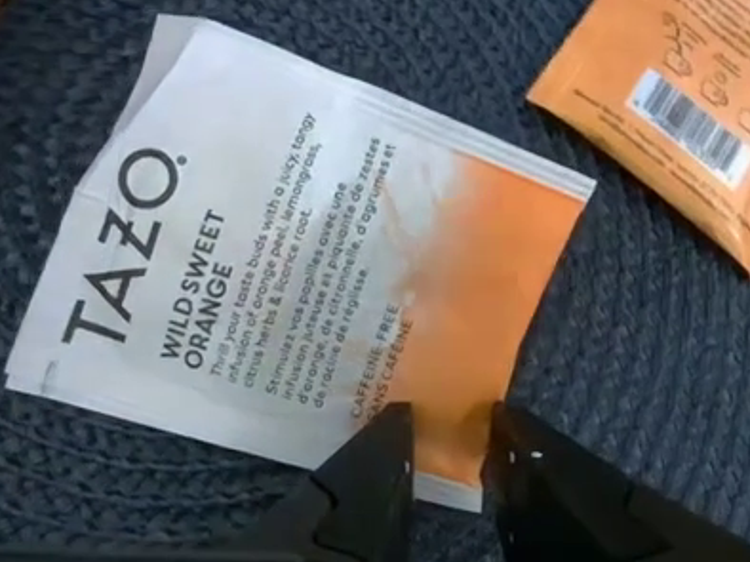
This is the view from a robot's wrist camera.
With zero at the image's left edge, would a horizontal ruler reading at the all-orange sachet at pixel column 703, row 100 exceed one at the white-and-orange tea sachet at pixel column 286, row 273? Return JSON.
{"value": "yes"}
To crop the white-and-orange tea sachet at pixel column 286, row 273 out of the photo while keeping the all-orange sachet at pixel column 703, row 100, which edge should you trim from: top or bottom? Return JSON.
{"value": "bottom"}
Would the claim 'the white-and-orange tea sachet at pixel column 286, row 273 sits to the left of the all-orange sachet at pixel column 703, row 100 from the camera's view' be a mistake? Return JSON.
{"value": "no"}
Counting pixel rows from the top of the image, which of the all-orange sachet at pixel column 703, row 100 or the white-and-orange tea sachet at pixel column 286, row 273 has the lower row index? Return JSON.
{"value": "the all-orange sachet"}
